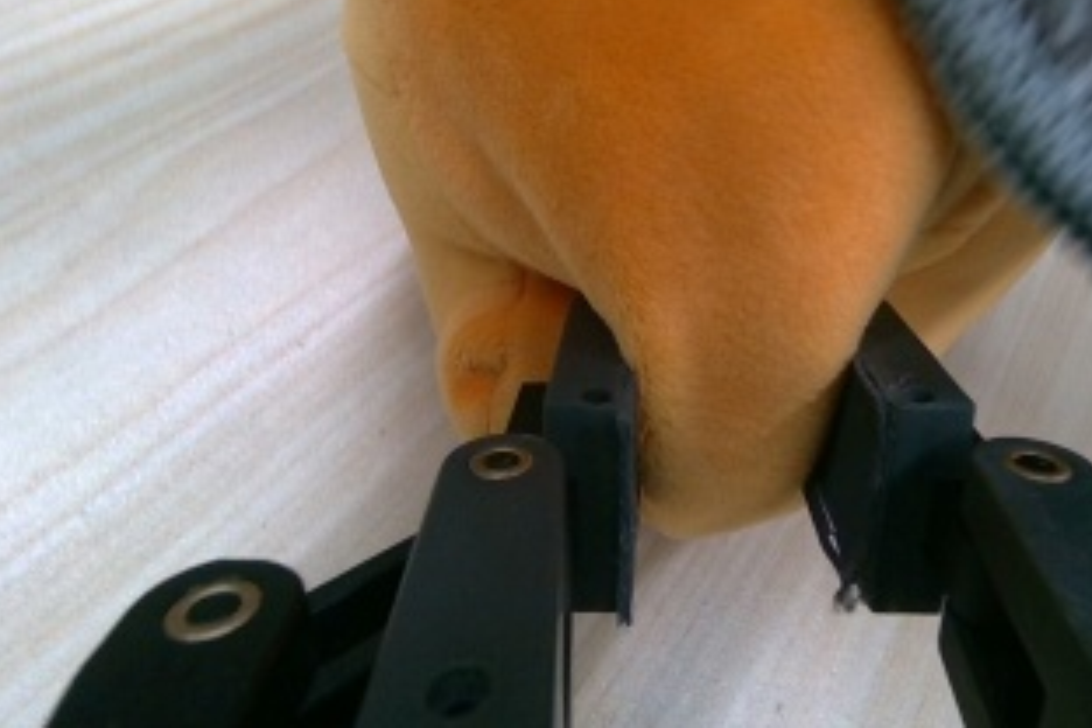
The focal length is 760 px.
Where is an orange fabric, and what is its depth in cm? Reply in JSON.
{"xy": [666, 141], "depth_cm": 7.1}
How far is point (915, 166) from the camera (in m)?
0.078
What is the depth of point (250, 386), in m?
0.128
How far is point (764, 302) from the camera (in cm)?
7.6
